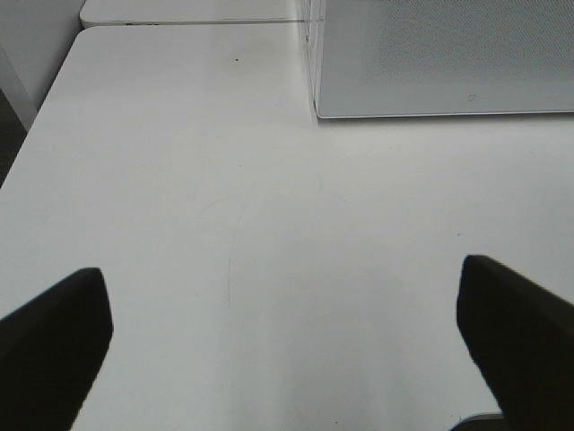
the surface at (125, 74) depth (from camera): 61.3 cm
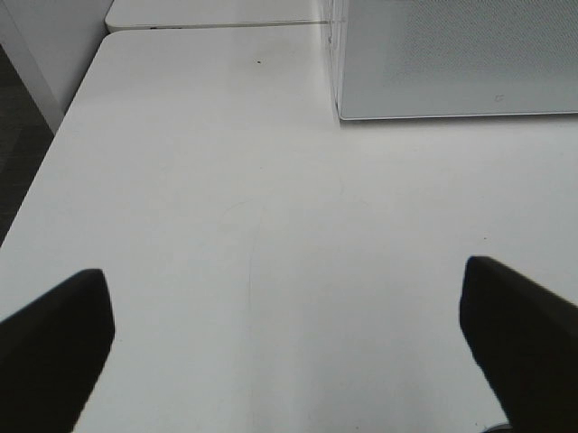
the surface at (399, 106) depth (from camera): 51.4 cm
